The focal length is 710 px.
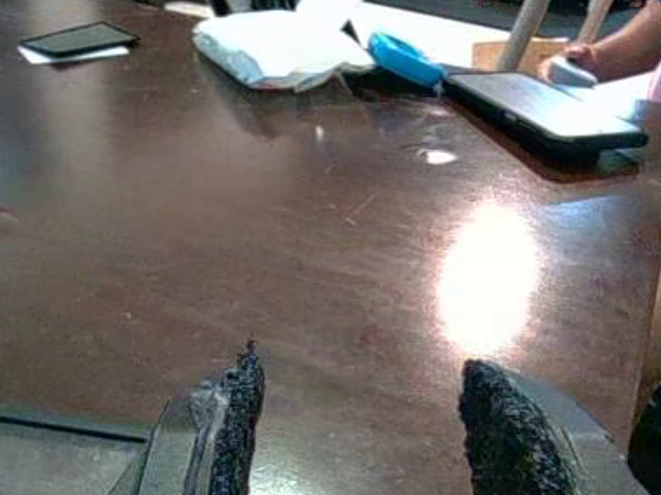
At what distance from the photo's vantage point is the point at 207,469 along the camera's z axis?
0.081 meters

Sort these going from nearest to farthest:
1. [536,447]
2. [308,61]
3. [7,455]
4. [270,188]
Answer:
[536,447]
[7,455]
[270,188]
[308,61]

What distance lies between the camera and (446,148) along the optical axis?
19.59 inches

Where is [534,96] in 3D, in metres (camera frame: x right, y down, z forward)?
(0.154, -0.114, 0.557)

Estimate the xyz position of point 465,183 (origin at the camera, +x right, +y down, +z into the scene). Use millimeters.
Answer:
(82, -39, 444)

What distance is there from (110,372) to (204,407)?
179mm

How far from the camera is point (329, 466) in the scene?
0.225 metres

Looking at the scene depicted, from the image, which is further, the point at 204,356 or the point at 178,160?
the point at 178,160

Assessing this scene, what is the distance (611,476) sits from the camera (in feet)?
0.265

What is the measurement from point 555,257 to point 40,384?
24.9cm

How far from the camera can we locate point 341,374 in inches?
10.51

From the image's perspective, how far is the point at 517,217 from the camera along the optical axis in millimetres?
403

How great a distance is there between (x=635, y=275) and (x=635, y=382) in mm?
90

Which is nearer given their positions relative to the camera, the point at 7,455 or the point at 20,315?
the point at 7,455

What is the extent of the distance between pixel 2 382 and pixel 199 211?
0.165 meters

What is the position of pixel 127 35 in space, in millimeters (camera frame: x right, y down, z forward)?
(-195, -203, 687)

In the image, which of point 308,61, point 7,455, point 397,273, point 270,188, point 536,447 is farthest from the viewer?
point 308,61

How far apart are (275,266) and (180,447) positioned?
0.835 ft

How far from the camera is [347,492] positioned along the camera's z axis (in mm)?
216

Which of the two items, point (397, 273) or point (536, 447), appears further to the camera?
point (397, 273)

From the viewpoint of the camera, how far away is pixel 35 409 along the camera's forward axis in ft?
0.772

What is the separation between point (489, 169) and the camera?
0.466 meters

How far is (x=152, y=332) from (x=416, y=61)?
37.7 centimetres
